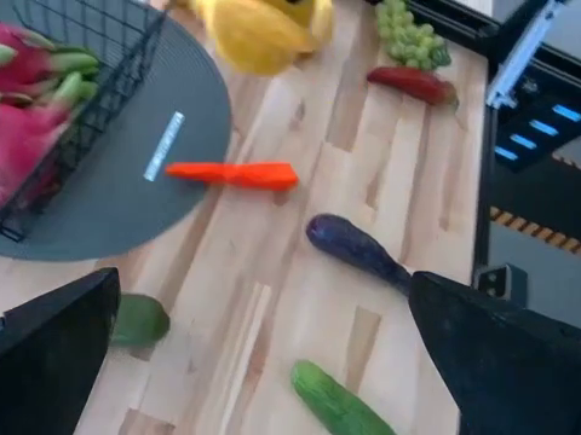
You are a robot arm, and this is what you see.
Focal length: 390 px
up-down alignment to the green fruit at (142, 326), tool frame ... 14.2 cm down
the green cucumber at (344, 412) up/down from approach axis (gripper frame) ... 22.7 cm down
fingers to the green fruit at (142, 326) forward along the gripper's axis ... 18.4 cm
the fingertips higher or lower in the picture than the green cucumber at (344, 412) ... higher
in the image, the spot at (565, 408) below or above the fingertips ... below
